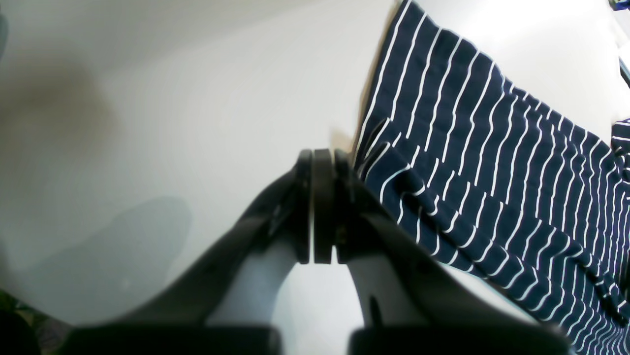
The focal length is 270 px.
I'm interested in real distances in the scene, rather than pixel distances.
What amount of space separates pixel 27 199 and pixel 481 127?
17.52 inches

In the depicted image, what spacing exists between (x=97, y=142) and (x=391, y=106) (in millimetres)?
262

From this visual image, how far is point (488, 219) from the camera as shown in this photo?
1.067 ft

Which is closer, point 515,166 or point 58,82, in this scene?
point 58,82

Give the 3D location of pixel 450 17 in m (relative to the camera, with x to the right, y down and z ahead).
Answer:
(0.165, -0.206, 0.336)

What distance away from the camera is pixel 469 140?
33.3 centimetres

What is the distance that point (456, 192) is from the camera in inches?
12.26

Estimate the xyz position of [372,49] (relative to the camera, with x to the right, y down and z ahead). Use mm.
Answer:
(57, -143, 290)

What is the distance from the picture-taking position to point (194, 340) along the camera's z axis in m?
0.041

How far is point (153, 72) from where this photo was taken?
218 millimetres

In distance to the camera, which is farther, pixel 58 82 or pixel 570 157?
pixel 570 157

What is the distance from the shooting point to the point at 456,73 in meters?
0.332

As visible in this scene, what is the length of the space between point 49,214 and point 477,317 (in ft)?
0.833

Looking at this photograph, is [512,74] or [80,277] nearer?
[80,277]

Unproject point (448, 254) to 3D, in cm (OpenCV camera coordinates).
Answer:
(14.0, 8.1, 29.2)

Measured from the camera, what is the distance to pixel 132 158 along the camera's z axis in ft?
0.668

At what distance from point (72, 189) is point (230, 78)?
0.477 feet

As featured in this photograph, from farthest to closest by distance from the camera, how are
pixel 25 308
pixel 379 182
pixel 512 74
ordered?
pixel 512 74 → pixel 379 182 → pixel 25 308

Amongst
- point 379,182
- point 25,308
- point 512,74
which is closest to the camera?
point 25,308

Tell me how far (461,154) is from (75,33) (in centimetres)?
39.0

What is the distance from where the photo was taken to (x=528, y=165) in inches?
14.71

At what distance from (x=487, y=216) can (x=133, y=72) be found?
1.292ft

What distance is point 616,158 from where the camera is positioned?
0.459m
